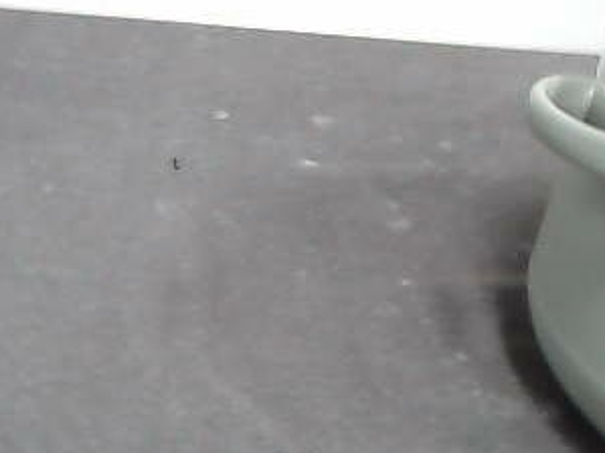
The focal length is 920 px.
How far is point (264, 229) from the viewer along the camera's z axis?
0.458 m

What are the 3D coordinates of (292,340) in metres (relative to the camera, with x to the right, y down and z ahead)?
(-0.004, 0.047, 0.374)

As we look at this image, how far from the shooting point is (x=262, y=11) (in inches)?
30.10

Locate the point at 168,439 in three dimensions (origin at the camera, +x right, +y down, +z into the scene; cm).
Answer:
(-4.6, 7.4, 31.2)

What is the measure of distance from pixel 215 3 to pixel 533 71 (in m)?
0.259

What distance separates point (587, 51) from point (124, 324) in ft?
1.921

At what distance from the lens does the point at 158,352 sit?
0.356 metres

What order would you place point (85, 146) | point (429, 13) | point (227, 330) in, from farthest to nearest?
1. point (429, 13)
2. point (85, 146)
3. point (227, 330)

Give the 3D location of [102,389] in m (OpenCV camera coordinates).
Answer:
(-0.073, 0.060, 0.331)

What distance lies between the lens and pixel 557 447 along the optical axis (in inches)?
13.16

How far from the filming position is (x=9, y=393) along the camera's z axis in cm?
32.3

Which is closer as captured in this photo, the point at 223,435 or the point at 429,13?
the point at 223,435

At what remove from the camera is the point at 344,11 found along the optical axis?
2.540 feet

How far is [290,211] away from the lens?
1.568ft

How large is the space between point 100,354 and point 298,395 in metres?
0.078

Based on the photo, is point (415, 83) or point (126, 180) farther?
point (415, 83)

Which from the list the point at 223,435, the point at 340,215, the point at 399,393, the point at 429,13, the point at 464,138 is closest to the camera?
the point at 223,435

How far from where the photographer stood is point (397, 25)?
0.786 metres

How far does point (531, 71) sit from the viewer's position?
0.745 meters

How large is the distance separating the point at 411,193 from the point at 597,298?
0.216m

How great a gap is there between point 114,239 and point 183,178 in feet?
0.257

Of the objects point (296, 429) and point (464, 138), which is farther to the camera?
point (464, 138)

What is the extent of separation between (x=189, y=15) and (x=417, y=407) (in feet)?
1.626
